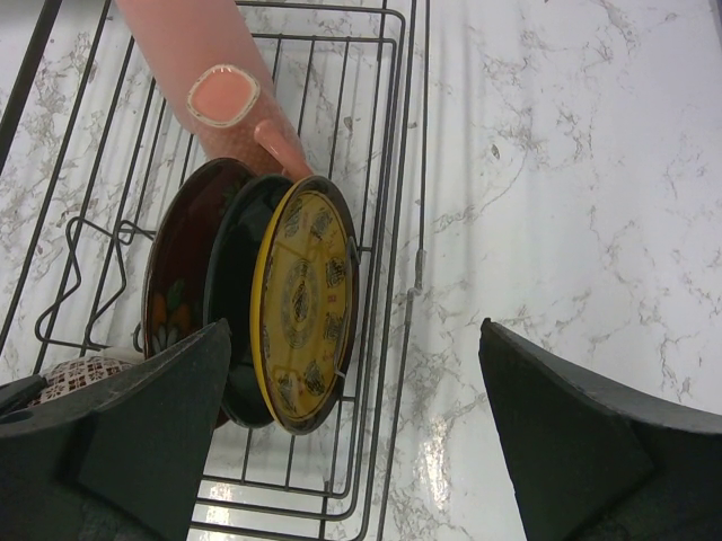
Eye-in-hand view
Q1. Which side of the fingers is the tall pink cup at (184, 36) on, and how far over?
A1. Estimate: 103 millimetres left.

Q2. How much more must the gripper move forward for its fingers to be level with the tall pink cup at (184, 36)?
A2. 202 millimetres from the fingertips.

